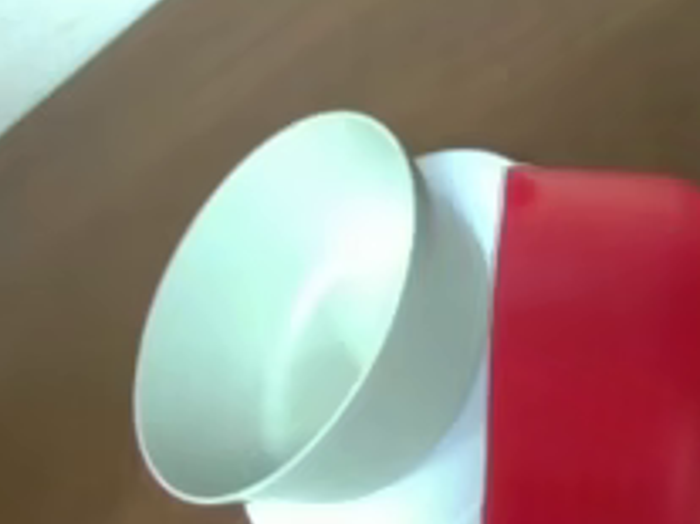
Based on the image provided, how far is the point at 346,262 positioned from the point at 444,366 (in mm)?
89

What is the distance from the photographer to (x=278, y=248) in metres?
0.374

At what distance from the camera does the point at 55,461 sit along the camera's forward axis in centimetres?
56.6

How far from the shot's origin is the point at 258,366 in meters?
0.375

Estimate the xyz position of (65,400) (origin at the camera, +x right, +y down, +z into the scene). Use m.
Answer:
(-0.144, 0.072, 0.589)

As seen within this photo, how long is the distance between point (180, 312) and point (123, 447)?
0.179m

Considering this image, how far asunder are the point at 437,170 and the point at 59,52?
19.13 inches

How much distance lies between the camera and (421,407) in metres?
0.291

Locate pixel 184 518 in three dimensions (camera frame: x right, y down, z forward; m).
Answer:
(-0.066, 0.106, 0.462)

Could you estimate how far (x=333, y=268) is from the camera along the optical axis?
1.235ft

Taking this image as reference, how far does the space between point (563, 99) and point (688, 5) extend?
0.055m

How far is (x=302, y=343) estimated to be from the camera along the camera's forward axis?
37.7cm

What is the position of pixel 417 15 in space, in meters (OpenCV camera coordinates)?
(0.032, -0.110, 0.494)

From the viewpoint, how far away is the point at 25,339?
0.657 meters

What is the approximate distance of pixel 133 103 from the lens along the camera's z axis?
2.260 ft

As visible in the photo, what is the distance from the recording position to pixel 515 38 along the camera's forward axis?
1.419 ft
